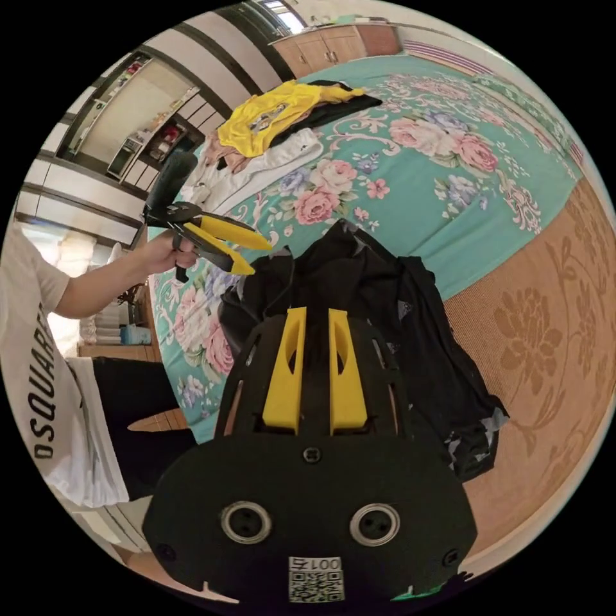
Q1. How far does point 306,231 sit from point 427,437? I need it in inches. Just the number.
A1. 14

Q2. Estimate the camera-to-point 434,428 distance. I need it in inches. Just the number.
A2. 7

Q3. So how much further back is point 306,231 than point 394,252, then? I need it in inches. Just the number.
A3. 2

